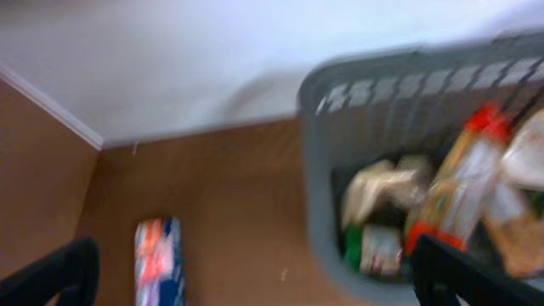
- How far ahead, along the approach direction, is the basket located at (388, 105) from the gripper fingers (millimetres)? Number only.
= 360
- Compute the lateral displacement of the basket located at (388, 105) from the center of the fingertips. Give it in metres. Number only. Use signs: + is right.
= 0.185
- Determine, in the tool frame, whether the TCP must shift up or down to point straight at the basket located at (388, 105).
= down
